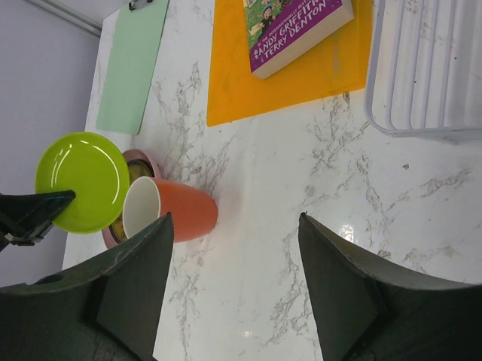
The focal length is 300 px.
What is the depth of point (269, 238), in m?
0.348
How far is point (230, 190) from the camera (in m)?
0.400
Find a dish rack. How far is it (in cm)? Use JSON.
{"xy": [424, 90], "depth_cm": 26.2}
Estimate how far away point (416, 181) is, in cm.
25.6
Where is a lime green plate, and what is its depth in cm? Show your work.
Position in the image: (83, 163)
Opposite edges: (60, 139), (108, 225)
Apparent span = sqrt((108 - 60)^2 + (225 - 139)^2) = 98 px
Physical span: about 14.9 cm
Distance from the camera = focal length * physical span / apparent span = 300 * 14.9 / 98 = 45.6 cm
